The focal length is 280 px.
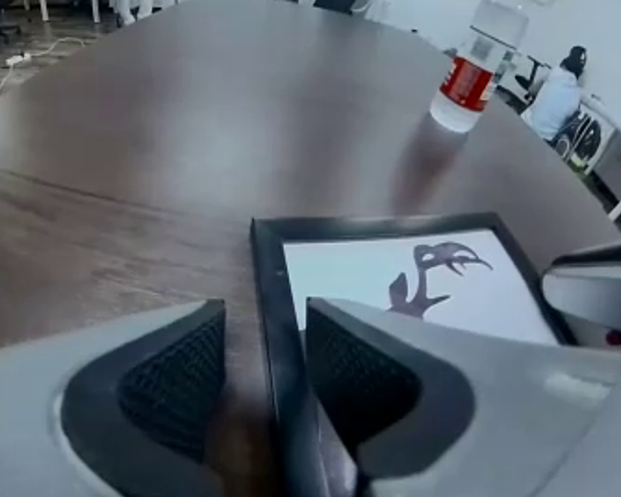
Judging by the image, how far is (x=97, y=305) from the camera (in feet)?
0.376

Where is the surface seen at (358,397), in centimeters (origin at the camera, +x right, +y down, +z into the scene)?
(1.6, 4.7, 8.9)

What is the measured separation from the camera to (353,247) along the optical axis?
0.168 meters

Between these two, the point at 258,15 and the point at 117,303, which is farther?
the point at 258,15

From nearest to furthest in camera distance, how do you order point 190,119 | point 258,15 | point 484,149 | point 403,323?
1. point 403,323
2. point 190,119
3. point 484,149
4. point 258,15

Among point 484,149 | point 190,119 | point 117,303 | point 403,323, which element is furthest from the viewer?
point 484,149

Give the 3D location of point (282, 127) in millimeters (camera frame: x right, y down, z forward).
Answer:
(-24, -109, 235)

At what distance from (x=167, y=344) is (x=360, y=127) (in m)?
0.261

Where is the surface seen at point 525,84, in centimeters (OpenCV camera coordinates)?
(291.5, -188.8, 283.3)

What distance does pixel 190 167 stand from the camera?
0.177 m

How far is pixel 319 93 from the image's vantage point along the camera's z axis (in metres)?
0.296

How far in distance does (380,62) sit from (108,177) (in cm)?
50.6

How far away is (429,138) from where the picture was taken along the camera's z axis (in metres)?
0.297

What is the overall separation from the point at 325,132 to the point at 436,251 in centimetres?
14.4

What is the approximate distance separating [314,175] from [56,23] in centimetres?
433.1

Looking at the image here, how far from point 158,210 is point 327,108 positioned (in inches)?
8.35

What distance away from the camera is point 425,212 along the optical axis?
21.7 cm

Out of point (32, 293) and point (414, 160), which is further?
point (414, 160)

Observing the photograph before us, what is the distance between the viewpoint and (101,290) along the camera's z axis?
0.118 meters

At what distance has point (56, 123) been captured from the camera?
159mm

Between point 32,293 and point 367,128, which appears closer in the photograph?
point 32,293

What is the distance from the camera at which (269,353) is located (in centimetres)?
12.2

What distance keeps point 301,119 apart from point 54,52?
10.034 ft
